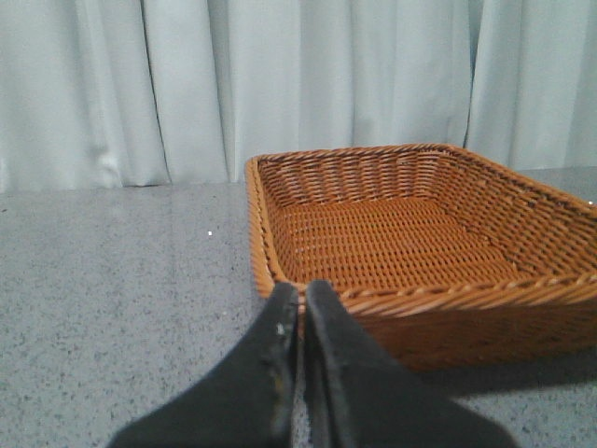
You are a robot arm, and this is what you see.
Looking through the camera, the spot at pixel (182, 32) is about 571 millimetres away.
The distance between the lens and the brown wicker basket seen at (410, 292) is 214 millimetres.
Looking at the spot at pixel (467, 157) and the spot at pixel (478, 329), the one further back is the spot at pixel (467, 157).
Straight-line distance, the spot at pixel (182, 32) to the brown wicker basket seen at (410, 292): 480 millimetres.
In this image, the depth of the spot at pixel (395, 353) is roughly 235 millimetres.
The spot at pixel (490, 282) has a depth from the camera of 220 millimetres.
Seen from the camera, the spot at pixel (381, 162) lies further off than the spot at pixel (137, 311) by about 191 millimetres.
